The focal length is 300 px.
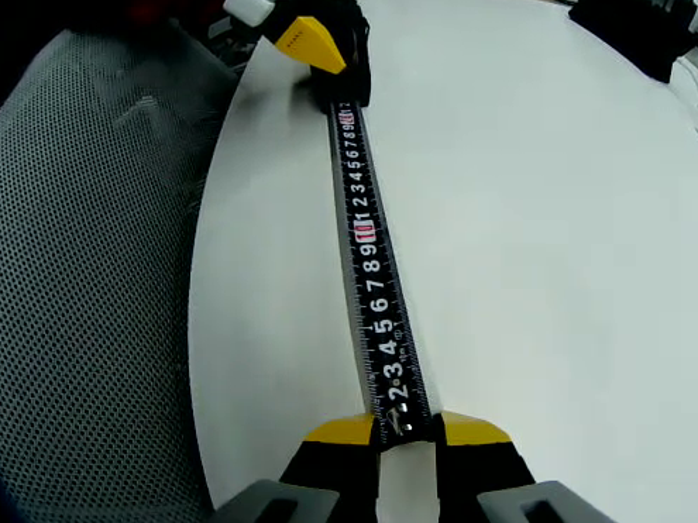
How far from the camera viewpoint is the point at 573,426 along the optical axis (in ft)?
0.336

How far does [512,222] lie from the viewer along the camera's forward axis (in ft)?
0.507

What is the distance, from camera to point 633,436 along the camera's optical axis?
0.285 feet

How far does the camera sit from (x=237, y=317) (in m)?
0.160

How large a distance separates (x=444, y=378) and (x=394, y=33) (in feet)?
1.197

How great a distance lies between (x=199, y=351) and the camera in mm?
156

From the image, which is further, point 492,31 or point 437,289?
point 492,31

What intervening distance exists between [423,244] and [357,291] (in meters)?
0.049

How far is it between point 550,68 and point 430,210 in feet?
0.842

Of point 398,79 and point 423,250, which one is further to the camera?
point 398,79

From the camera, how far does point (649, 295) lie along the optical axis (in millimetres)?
117

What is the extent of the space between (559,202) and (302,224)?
16.3cm

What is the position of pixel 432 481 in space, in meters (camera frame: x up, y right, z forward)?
(-0.102, 0.034, 0.107)

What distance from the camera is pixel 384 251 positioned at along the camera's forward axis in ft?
0.464

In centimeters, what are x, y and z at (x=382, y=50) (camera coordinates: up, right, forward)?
(22.7, 2.5, 26.1)

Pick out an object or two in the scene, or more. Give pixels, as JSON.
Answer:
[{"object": "grey mesh chair", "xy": [93, 279]}]

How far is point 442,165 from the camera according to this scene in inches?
7.06

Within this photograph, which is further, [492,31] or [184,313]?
[492,31]
